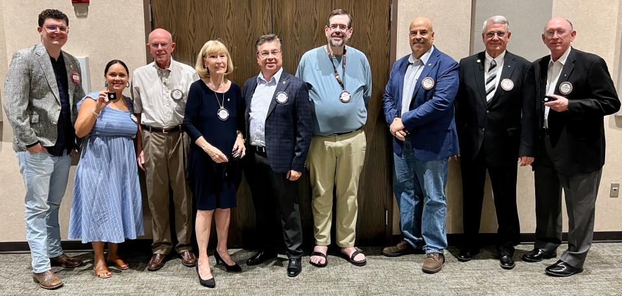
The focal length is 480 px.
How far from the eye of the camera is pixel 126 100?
10.6 ft

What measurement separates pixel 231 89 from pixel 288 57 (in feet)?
2.25

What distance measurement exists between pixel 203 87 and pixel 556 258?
2778 mm

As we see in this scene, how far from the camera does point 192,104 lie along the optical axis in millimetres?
2973

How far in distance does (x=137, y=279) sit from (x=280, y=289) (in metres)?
0.97

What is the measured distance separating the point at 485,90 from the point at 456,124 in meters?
0.31

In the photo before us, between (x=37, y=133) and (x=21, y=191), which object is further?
(x=21, y=191)

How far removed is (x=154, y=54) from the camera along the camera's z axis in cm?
323

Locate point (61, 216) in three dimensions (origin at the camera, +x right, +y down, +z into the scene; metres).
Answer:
(-1.91, 0.52, 3.67)

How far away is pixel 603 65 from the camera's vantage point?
3.01 metres

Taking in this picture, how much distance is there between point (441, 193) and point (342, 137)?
0.80 metres

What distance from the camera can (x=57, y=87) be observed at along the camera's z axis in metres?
3.04

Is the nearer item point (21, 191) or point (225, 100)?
point (225, 100)

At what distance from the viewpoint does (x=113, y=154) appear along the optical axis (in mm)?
3131

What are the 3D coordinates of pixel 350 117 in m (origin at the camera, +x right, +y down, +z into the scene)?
(0.27, -0.20, 3.23)

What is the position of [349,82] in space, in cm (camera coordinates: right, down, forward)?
(26, -44, 324)

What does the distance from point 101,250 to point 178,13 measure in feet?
5.73

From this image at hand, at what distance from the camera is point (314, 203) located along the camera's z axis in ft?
11.2

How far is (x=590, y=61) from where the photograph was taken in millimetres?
3025

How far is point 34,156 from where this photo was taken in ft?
9.82
